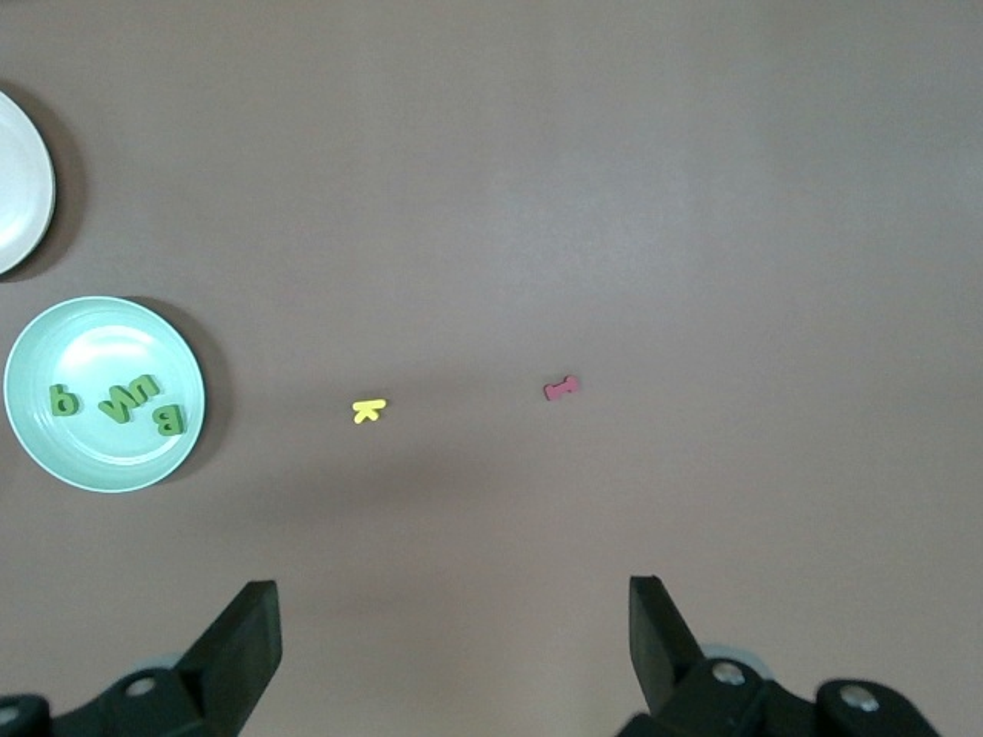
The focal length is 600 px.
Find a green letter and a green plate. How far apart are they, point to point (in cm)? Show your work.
Green letter: at (169, 418), depth ≈ 60.0 cm
Green plate: at (100, 438), depth ≈ 60.9 cm
Offset across the image ≈ 8.1 cm
Depth offset = 60.9 - 60.0 = 0.9 cm
Distance = √(offset across the image² + depth offset²) = √(8.1² + 0.9²) = 8.1 cm
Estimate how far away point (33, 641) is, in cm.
64.3
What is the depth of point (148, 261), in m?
0.592
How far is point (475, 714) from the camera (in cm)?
65.8
